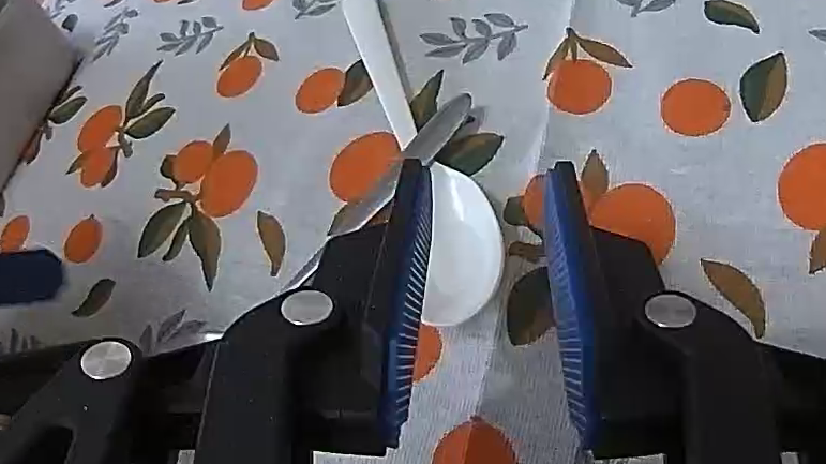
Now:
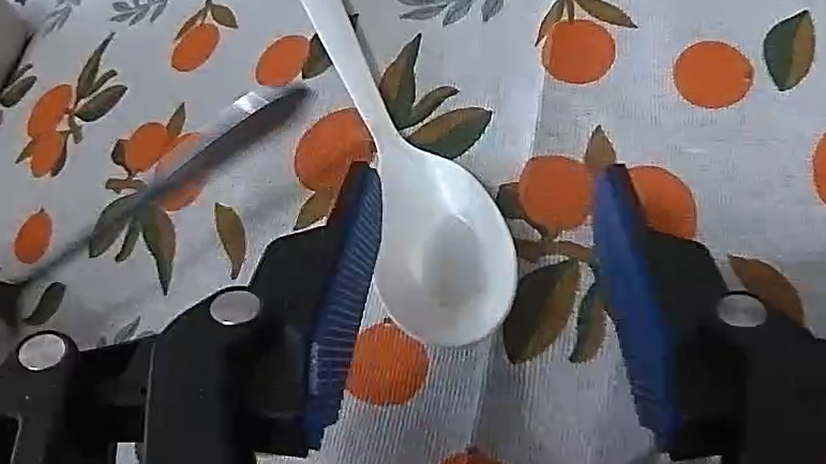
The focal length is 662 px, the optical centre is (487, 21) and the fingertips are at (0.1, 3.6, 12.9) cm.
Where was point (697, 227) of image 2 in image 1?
[675, 236]
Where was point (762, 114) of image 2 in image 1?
[737, 141]
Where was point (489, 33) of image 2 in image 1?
[503, 70]
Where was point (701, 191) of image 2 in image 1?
[680, 205]
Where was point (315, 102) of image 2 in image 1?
[349, 126]
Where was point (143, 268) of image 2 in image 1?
[189, 266]
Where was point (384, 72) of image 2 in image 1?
[411, 101]
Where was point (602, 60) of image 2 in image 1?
[600, 94]
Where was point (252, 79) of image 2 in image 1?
[292, 105]
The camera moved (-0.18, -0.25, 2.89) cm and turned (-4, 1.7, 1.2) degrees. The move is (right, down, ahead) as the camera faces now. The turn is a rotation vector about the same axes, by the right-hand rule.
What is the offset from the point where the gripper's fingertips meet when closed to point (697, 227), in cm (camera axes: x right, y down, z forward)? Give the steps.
Match in image 1: (675, 236)
Lens distortion: significant, but it mostly cancels in the depth
Without the rotation = (675, 236) rotated by (4, -1.7, -1.2) degrees = (654, 181)
Shift in y = 181 - 227 = -46 px
Pixels from centre = 181 - 21 = 160 px
Depth = (focal length * move down - pixels from centre * move ahead) / shift = (662 * (-0.25) - 160 * 2.89) / (-46) = (-165.5 - 462.4) / (-46) = -627.9 / (-46) = 13.7 cm
Right of the camera ≈ 4.7 cm
Down from the camera ≈ 4.6 cm
Offset = (right, down, depth) - fingertips = (4.7, 4.6, 13.7) - (0.1, 3.6, 12.9) = (4.6, 1.0, 0.8) cm
Between the fingers? maybe
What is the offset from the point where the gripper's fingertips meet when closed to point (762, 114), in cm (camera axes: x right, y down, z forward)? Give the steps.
Match in image 1: (737, 141)
Lens distortion: significant, but it mostly cancels in the depth
Without the rotation = (737, 141) rotated by (4, -1.7, -1.2) degrees = (714, 88)
Shift in x = 714 - 762 = -48 px
Pixels from centre = 714 - 487 = 227 px
Depth = (focal length * move right - pixels from centre * move ahead) / shift = (662 * (-0.18) - 227 * 2.89) / (-48) = (-119.16 - 656.03) / (-48) = -775.19 / (-48) = 16.1 cm
Right of the camera ≈ 7.2 cm
Down from the camera ≈ 2.4 cm
Offset = (right, down, depth) - fingertips = (7.2, 2.4, 16.1) - (0.1, 3.6, 12.9) = (7.1, -1.2, 3.2) cm
Between the fingers? no
